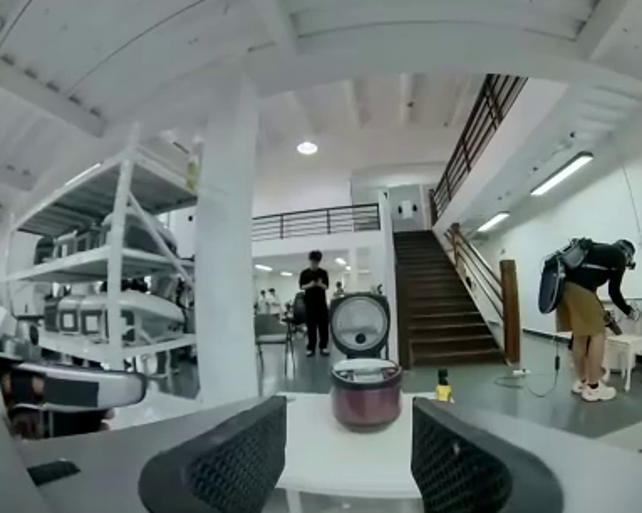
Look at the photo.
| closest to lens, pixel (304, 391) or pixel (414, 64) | Pixel (414, 64) |
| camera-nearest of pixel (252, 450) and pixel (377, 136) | Pixel (252, 450) |
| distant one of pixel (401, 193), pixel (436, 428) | Pixel (401, 193) |
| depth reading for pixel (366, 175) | 6.67 m |
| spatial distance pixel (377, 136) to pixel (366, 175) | 1.13 m |
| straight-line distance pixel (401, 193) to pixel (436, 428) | 7.26 m |
